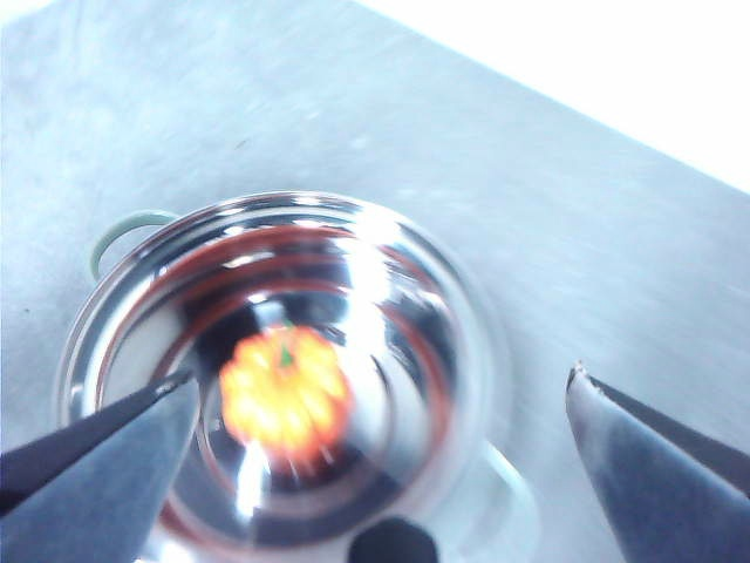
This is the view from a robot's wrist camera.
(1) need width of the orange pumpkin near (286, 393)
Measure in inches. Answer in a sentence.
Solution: The real width of the orange pumpkin near (286, 393) is roughly 3.2 inches.
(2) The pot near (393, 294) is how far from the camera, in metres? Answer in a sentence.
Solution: Looking through the camera, the pot near (393, 294) is about 0.356 metres away.
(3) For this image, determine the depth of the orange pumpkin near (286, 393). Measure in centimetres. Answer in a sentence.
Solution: In camera coordinates, the orange pumpkin near (286, 393) has a depth of 30.6 centimetres.
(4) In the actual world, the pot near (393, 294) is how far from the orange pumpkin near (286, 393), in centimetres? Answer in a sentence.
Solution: In the real scene, the pot near (393, 294) and the orange pumpkin near (286, 393) are separated by 9.7 centimetres, point to point.
